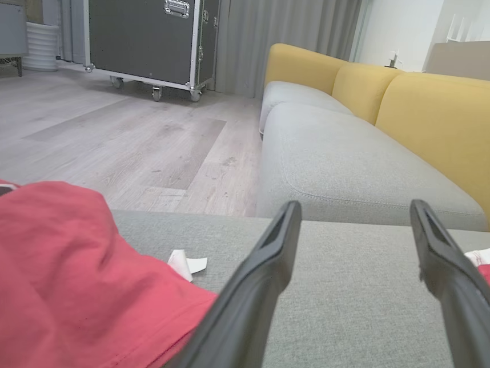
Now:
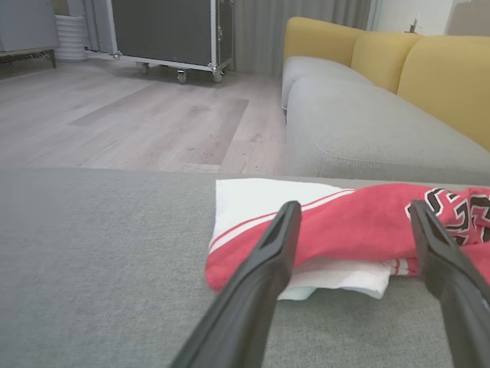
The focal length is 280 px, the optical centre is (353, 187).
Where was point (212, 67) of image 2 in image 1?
[189, 86]
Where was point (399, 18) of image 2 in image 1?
[380, 52]
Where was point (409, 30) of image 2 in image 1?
[389, 65]
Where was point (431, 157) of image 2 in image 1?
[406, 196]
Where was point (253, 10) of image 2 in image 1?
[238, 33]
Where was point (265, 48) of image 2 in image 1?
[248, 71]
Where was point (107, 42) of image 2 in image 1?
[80, 54]
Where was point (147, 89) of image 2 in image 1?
[117, 104]
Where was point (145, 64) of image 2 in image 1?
[119, 79]
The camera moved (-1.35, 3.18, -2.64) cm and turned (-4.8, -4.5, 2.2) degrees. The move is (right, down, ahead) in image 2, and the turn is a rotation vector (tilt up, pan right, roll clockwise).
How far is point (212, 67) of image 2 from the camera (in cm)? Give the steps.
Same point in image 1: (189, 86)
Lens distortion: small
Without the rotation = (189, 86) rotated by (4.8, 4.5, -2.2) degrees = (208, 70)
Disparity in x = 208 - 212 = -4 px, too small to triangulate
Depth ≈ 216.7 cm
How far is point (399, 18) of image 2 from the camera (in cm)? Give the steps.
Same point in image 1: (380, 52)
Lens distortion: small
Without the rotation = (380, 52) rotated by (4.8, 4.5, -2.2) degrees = (398, 19)
Disparity in x = 398 - 399 = -1 px, too small to triangulate
Depth ≈ 237.7 cm
